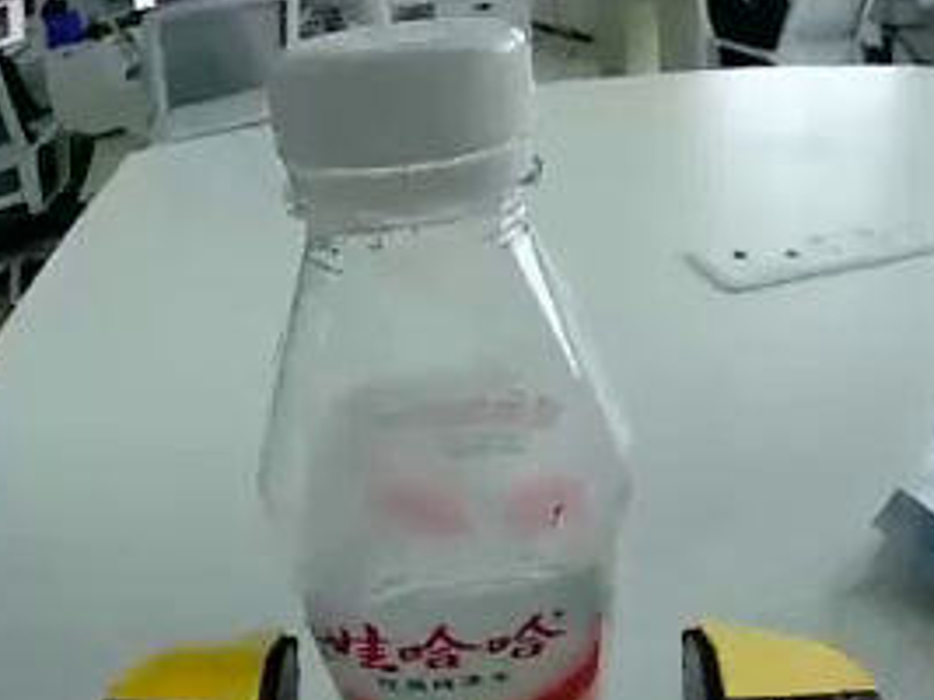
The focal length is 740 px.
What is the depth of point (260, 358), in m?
0.37
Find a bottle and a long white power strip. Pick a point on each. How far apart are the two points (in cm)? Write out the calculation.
Bottle: pixel (442, 463), depth ~ 9.1 cm
Long white power strip: pixel (774, 260), depth ~ 41.7 cm
Offset in the image plane ~ 19.8 cm
Depth offset = 41.7 - 9.1 = 32.6 cm
Total distance = sqrt(offset in the image plane**2 + depth offset**2) = sqrt(19.8**2 + 32.6**2) = 38.1 cm
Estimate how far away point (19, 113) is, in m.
2.11
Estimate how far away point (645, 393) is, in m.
0.32
